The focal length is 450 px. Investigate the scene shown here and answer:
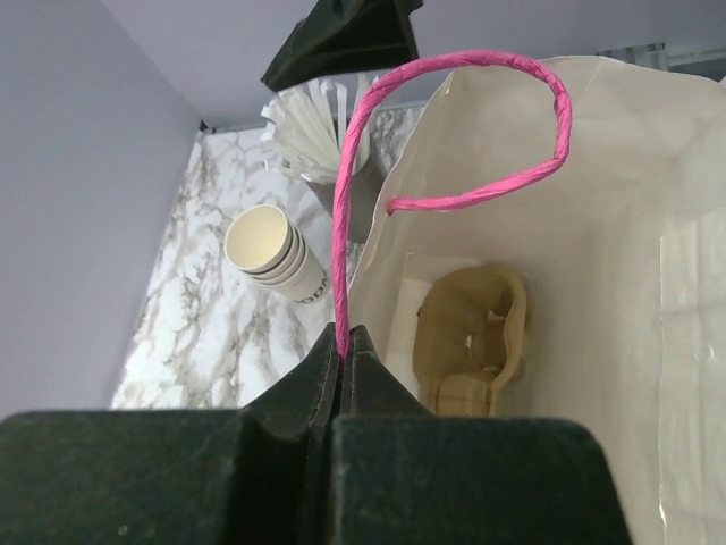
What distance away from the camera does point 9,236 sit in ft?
1.863

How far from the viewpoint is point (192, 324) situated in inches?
28.21

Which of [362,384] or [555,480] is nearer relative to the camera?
[555,480]

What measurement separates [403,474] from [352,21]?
19.7 cm

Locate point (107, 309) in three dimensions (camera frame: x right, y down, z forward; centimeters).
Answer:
(-41.4, 5.0, 70.6)

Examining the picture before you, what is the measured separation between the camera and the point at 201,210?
815 millimetres

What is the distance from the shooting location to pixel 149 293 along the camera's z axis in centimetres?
77.2

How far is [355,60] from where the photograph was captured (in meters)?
0.222

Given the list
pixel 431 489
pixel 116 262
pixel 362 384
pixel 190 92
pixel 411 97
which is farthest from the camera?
pixel 190 92

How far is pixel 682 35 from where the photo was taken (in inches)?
25.44

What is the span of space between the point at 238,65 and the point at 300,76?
25.77 inches

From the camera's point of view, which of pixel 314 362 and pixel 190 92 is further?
pixel 190 92

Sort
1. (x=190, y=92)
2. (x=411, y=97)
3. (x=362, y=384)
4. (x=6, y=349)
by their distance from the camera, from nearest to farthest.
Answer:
(x=362, y=384), (x=6, y=349), (x=411, y=97), (x=190, y=92)

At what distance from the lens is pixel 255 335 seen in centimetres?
67.4

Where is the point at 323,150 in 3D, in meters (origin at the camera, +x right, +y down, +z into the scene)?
(-0.056, -0.169, 0.589)

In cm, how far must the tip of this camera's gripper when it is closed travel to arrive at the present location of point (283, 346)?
52.3

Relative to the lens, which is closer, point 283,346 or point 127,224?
point 283,346

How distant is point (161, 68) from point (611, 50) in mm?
772

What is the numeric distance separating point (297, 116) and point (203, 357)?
1.269 ft

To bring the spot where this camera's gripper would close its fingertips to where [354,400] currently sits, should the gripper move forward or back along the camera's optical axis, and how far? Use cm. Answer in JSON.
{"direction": "back", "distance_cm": 6.6}

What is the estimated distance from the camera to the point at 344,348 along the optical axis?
118 mm

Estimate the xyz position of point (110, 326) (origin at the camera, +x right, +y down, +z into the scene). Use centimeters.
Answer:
(-41.3, 7.8, 71.2)

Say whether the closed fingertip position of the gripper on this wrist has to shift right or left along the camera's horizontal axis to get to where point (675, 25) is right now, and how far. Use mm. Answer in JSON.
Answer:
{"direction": "right", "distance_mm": 452}

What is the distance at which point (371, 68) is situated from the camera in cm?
23.2

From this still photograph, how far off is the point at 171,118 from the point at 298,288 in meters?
0.488

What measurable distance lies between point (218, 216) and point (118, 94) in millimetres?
250

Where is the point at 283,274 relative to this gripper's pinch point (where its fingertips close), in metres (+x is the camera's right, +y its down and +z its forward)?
(-0.097, -0.023, 0.403)
